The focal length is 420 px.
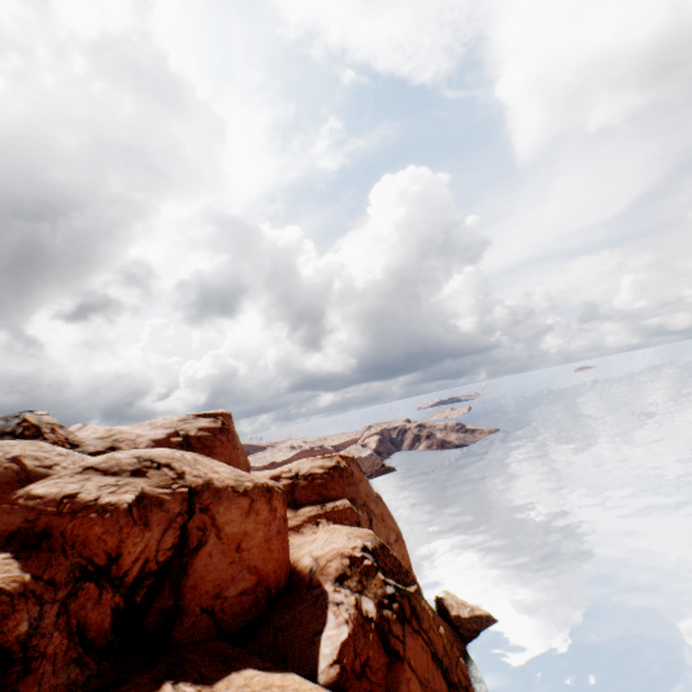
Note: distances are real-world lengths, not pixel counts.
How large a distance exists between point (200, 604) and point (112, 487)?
29.7 feet

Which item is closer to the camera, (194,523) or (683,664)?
(194,523)

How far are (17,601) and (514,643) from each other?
42.0 meters

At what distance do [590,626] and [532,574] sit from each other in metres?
11.4

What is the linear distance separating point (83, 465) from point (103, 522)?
6054 millimetres

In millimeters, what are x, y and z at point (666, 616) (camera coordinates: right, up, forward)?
(30043, -25690, 39460)

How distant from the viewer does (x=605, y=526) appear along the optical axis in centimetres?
6034

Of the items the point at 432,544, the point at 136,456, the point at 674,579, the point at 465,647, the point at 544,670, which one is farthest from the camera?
the point at 432,544

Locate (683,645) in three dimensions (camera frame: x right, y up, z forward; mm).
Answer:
(28421, -25606, 35425)

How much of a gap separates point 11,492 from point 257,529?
48.7ft

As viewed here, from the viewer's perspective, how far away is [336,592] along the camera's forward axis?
2708 centimetres

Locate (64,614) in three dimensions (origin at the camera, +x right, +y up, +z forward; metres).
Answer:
(-13.21, -12.68, 18.50)

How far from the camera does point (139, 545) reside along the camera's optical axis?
72.3 ft

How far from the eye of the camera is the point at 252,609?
26867mm

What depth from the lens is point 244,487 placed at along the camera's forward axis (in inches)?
1166

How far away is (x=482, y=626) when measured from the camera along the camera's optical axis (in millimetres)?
42868

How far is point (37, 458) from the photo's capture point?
24.4 meters

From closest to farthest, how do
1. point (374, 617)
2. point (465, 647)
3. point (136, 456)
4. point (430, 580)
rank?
1. point (374, 617)
2. point (136, 456)
3. point (465, 647)
4. point (430, 580)

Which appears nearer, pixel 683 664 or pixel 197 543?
pixel 197 543

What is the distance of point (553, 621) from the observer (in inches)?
1651

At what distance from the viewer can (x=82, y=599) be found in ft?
64.6

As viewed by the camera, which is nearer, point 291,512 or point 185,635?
point 185,635

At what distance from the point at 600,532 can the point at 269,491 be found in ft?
171
